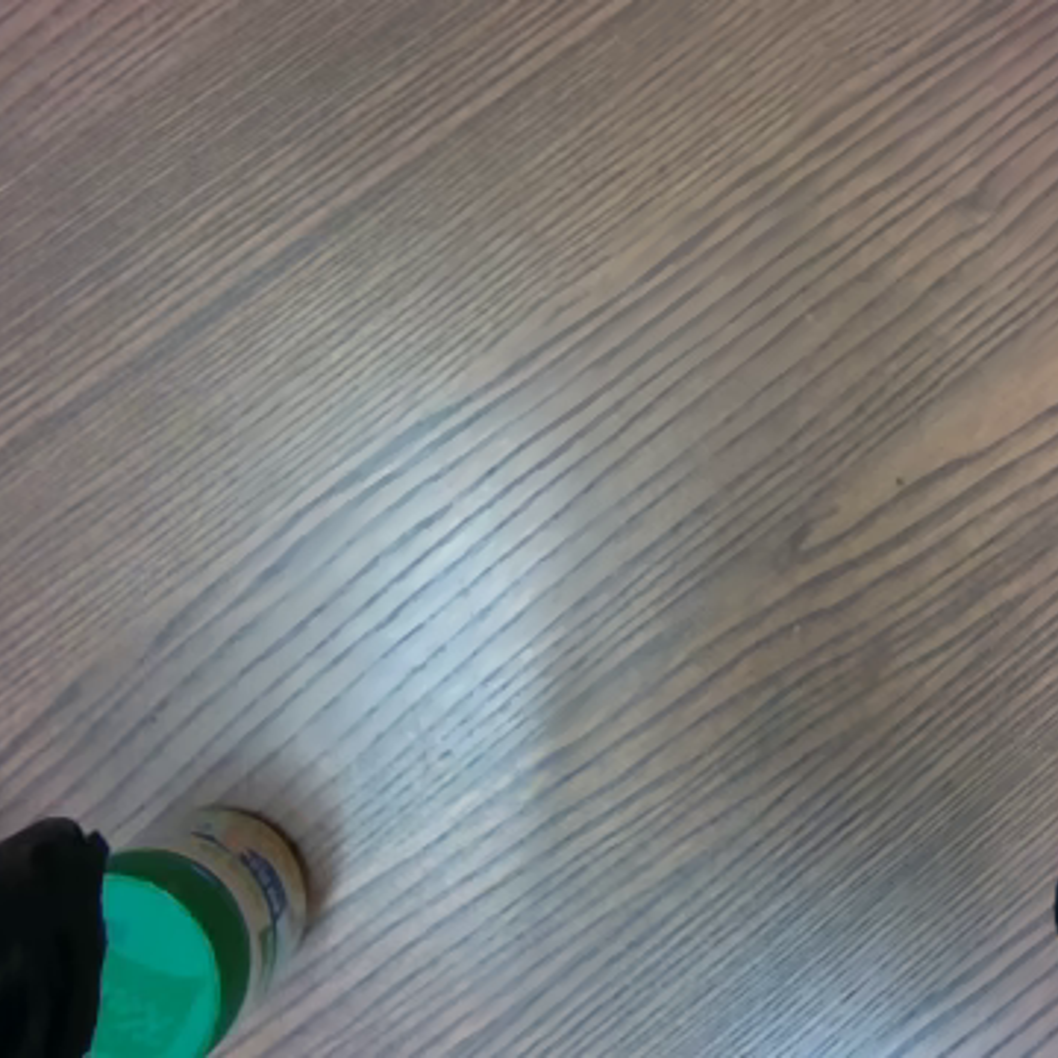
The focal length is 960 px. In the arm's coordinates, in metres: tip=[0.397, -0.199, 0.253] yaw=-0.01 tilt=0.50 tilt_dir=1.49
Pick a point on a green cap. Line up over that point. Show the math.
Green cap: at (160, 985)
Going straight down, the gripper lands at: (581, 669)
Error right in the image ~ -0.116 m
Error up in the image ~ -0.081 m
Image right, in the arm's axes = (cos(yaw), sin(yaw)) = (cos(-0.01), sin(-0.01)) = (1.000, -0.010)
Image up, in the arm's axes = (-sin(yaw), cos(yaw)) = (0.010, 1.000)
Move = error right * image right + error up * image up = -0.116 * (1.000, -0.010) + (-0.081) * (0.010, 1.000) = (-0.117, -0.080) m
Goal = tip + move = (0.397, -0.199) + (-0.117, -0.080) = (0.280, -0.279) m
Length of the move = sqrt((-0.117)**2 + (-0.080)**2) = 0.142 m
Already lined up (within 0.02 m)? 0.142 >= 0.02, so no
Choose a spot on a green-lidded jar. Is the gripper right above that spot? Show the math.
Green-lidded jar: at (207, 891)
Going straight down, the gripper lands at: (581, 669)
Error right in the image ~ -0.108 m
Error up in the image ~ -0.059 m
Image right, in the arm's axes = (cos(yaw), sin(yaw)) = (cos(-0.01), sin(-0.01)) = (1.000, -0.010)
Image up, in the arm's axes = (-sin(yaw), cos(yaw)) = (0.010, 1.000)
Move = error right * image right + error up * image up = -0.108 * (1.000, -0.010) + (-0.059) * (0.010, 1.000) = (-0.109, -0.058) m
Goal = tip + move = (0.397, -0.199) + (-0.109, -0.058) = (0.288, -0.257) m
Length of the move = sqrt((-0.109)**2 + (-0.058)**2) = 0.123 m
Lined up (within 0.02 m)? 0.123 >= 0.02, so no
